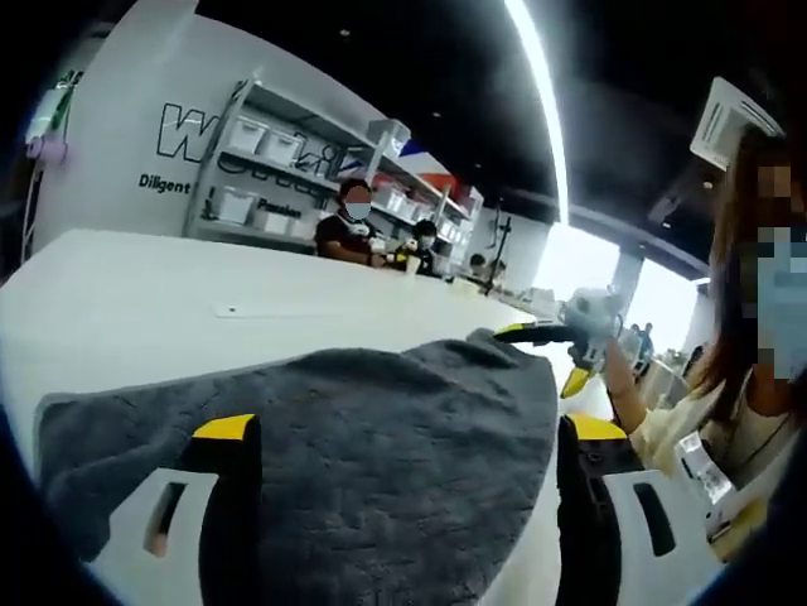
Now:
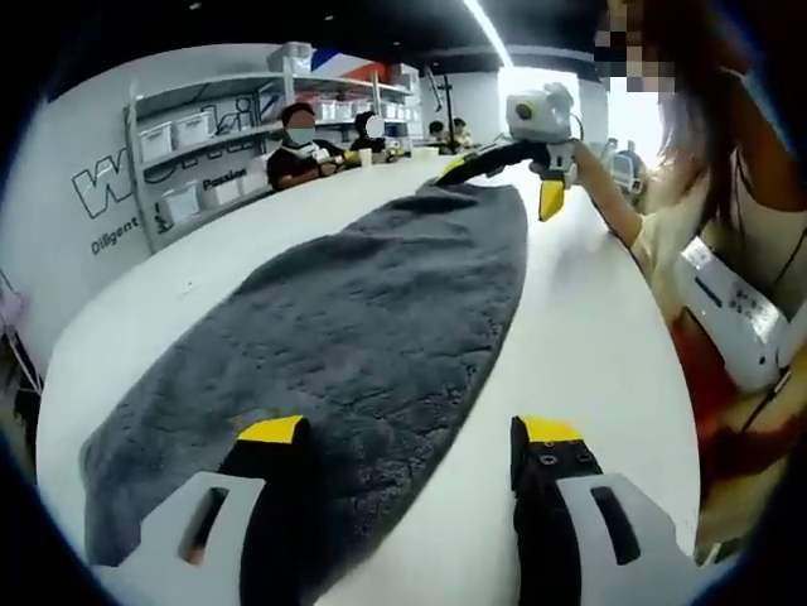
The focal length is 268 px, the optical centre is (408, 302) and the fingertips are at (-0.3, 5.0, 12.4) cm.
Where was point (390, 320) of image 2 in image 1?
[454, 465]
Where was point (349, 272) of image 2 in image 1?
[414, 401]
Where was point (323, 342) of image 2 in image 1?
[394, 468]
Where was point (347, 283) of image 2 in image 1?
[413, 413]
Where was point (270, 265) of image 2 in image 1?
[336, 356]
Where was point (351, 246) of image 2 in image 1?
[417, 376]
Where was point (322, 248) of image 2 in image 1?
[390, 365]
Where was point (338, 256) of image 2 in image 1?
[404, 381]
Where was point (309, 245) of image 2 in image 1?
[378, 356]
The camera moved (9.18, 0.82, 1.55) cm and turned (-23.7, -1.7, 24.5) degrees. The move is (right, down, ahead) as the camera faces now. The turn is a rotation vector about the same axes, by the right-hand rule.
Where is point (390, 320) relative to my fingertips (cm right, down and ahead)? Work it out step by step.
Same point in image 1: (454, 465)
Lens distortion: too large to triangulate
Estimated depth ~ 19.9 cm
Right of the camera = (x - centre x) * depth / focal length = (390 - 408) * 19.9 / 268 = -1.3 cm
Down from the camera = (y - centre y) * depth / focal length = (320 - 302) * 19.9 / 268 = 1.3 cm
From the fingertips = (right, down, depth) - fingertips = (-1.3, 1.3, 19.9) - (-0.3, 5.0, 12.4) = (-1.0, -3.7, 7.5) cm
If I closed now, would that point be between the fingertips? no
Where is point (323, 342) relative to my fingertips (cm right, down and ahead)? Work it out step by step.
Same point in image 1: (394, 468)
Lens distortion: too large to triangulate
Estimated depth ~ 18.5 cm
Right of the camera ~ -6.1 cm
Down from the camera ~ 2.9 cm
From the fingertips = (right, down, depth) - fingertips = (-6.1, 2.9, 18.5) - (-0.3, 5.0, 12.4) = (-5.8, -2.1, 6.1) cm
If I closed now, would that point be between the fingertips? no
